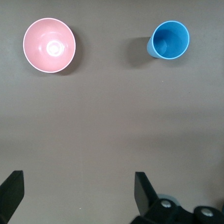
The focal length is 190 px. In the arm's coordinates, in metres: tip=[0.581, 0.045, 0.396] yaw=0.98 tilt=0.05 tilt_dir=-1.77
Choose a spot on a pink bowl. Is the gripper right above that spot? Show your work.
Pink bowl: pixel (48, 45)
Spot straight below the gripper: (95, 108)
Offset right in the image ≈ -0.126 m
Offset up in the image ≈ 0.181 m
Image right, in the arm's axes = (cos(yaw), sin(yaw)) = (cos(0.98), sin(0.98)) = (0.557, 0.830)
Image up, in the arm's axes = (-sin(yaw), cos(yaw)) = (-0.830, 0.557)
Move = offset right · image right + offset up · image up = -0.126 · (0.557, 0.830) + 0.181 · (-0.830, 0.557) = (-0.220, -0.004) m
New position = tip + move = (0.581, 0.045) + (-0.220, -0.004) = (0.361, 0.041) m
Distance to move = √((-0.220)² + (-0.004)²) = 0.220 m
Lined up (within 0.02 m)? 0.220 ≥ 0.02, so no
